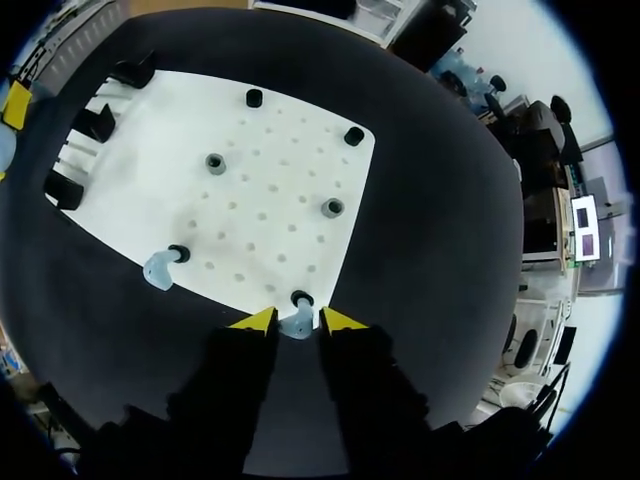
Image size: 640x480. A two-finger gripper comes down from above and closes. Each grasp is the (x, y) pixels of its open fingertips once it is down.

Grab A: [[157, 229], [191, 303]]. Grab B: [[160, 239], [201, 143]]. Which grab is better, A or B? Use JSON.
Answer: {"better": "A", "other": "misses"}

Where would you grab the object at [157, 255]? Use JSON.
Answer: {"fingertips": [[148, 255], [201, 271]]}

